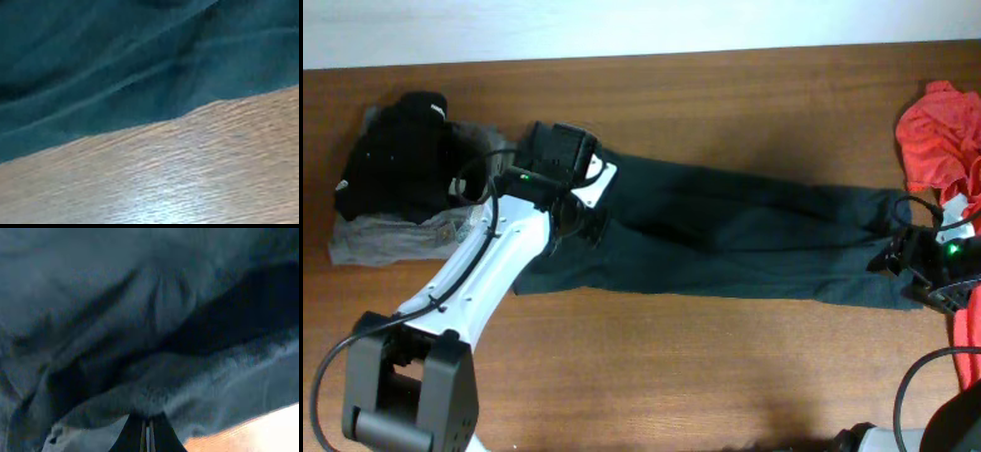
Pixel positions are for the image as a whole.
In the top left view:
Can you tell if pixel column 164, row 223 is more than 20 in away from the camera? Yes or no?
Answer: no
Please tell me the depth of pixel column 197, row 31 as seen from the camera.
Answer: ~20.1 cm
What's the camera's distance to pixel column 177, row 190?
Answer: ~26.4 cm
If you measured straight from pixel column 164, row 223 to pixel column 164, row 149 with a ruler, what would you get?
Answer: ~5.1 cm
